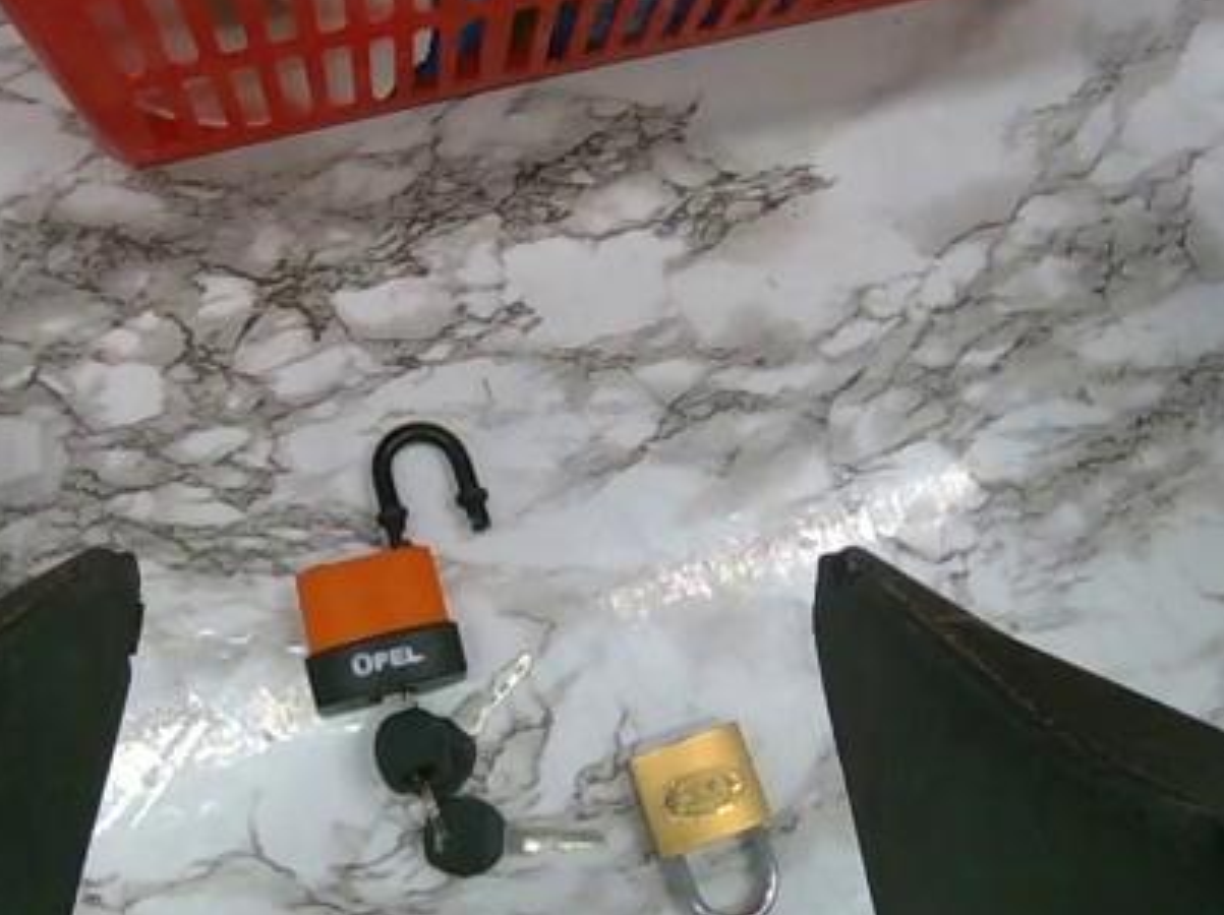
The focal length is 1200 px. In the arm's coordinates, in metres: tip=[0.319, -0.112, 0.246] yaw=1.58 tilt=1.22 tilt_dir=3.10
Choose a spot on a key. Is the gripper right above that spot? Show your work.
Key: at (465, 840)
Where the gripper would land: (417, 736)
Offset right in the picture ≈ 0.015 m
Offset up in the picture ≈ -0.029 m
Picture right, in the arm's axes = (cos(yaw), sin(yaw)) = (cos(1.58), sin(1.58)) = (-0.009, 1.000)
Picture up, in the arm's axes = (-sin(yaw), cos(yaw)) = (-1.000, -0.009)
Move = offset right × picture right + offset up × picture up = 0.015 × (-0.009, 1.000) + (-0.029) × (-1.000, -0.009) = (0.029, 0.015) m
New position = tip + move = (0.319, -0.112) + (0.029, 0.015) = (0.348, -0.097) m
Distance to move = √(0.029² + 0.015²) = 0.033 m
Lined up (within 0.02 m)? 0.033 ≥ 0.02, so no
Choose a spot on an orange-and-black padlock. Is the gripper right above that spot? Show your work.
Orange-and-black padlock: at (383, 635)
Where the gripper would land: (417, 736)
Offset right in the picture ≈ -0.011 m
Offset up in the picture ≈ 0.027 m
Picture right, in the arm's axes = (cos(yaw), sin(yaw)) = (cos(1.58), sin(1.58)) = (-0.009, 1.000)
Picture up, in the arm's axes = (-sin(yaw), cos(yaw)) = (-1.000, -0.009)
Move = offset right × picture right + offset up × picture up = -0.011 × (-0.009, 1.000) + 0.027 × (-1.000, -0.009) = (-0.027, -0.011) m
New position = tip + move = (0.319, -0.112) + (-0.027, -0.011) = (0.292, -0.123) m
Distance to move = √((-0.027)² + (-0.011)²) = 0.029 m
Lined up (within 0.02 m)? 0.029 ≥ 0.02, so no
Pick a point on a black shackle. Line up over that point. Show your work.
Black shackle: at (471, 498)
Where the gripper would land: (417, 736)
Offset right in the picture ≈ 0.016 m
Offset up in the picture ≈ 0.074 m
Picture right, in the arm's axes = (cos(yaw), sin(yaw)) = (cos(1.58), sin(1.58)) = (-0.009, 1.000)
Picture up, in the arm's axes = (-sin(yaw), cos(yaw)) = (-1.000, -0.009)
Move = offset right × picture right + offset up × picture up = 0.016 × (-0.009, 1.000) + 0.074 × (-1.000, -0.009) = (-0.074, 0.015) m
New position = tip + move = (0.319, -0.112) + (-0.074, 0.015) = (0.245, -0.097) m
Distance to move = √((-0.074)² + 0.015²) = 0.076 m
Lined up already (within 0.02 m)? 0.076 ≥ 0.02, so no
